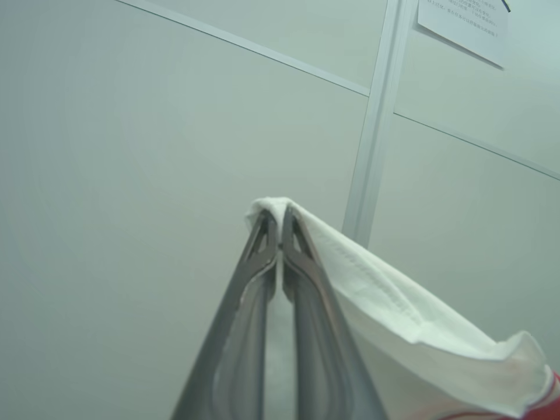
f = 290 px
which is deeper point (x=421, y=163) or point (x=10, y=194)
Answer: Point (x=421, y=163) is more distant.
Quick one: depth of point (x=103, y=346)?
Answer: I'd estimate 37.9 cm.
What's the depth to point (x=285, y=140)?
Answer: Depth: 44.2 cm.
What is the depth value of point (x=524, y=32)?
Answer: Estimated at 58.7 cm.
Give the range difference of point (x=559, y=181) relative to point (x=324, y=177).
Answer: Just about 17.5 cm.
